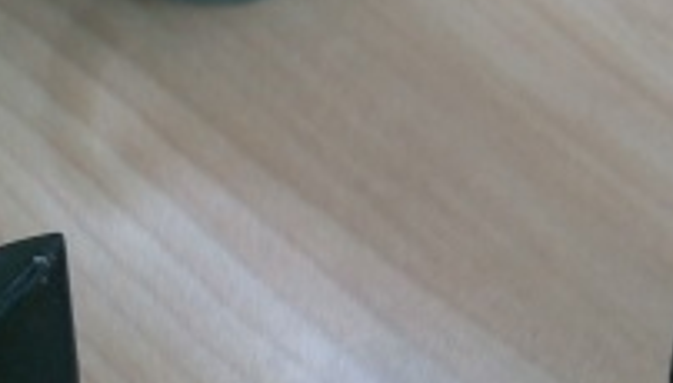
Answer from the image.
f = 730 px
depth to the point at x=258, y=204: 16.5 centimeters
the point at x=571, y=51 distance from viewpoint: 19.2 centimeters
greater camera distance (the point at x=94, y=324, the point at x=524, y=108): The point at x=524, y=108
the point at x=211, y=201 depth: 16.5 centimeters
